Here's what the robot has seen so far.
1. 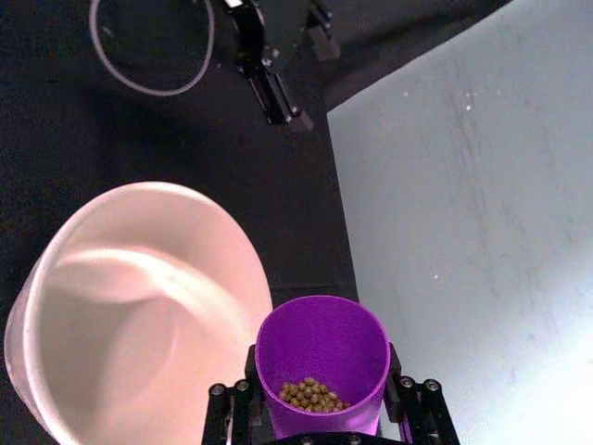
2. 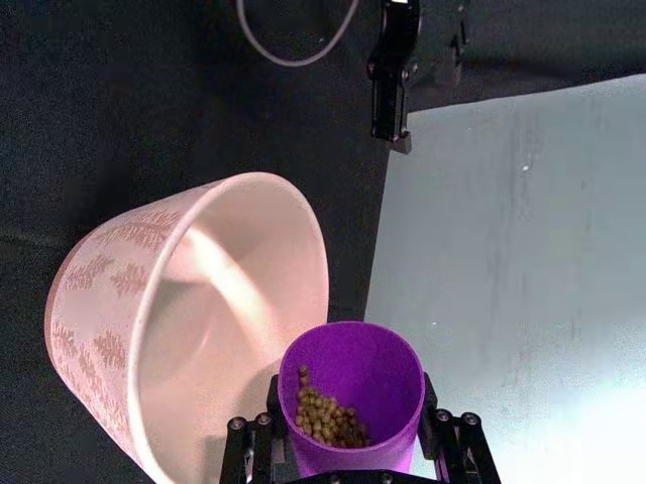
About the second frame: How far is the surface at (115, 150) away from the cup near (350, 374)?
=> 14.8 cm.
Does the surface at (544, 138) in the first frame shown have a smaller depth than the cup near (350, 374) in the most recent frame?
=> No.
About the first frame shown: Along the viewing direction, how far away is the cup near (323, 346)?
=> 17.0 cm.
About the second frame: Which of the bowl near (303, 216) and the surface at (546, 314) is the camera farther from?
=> The surface at (546, 314).
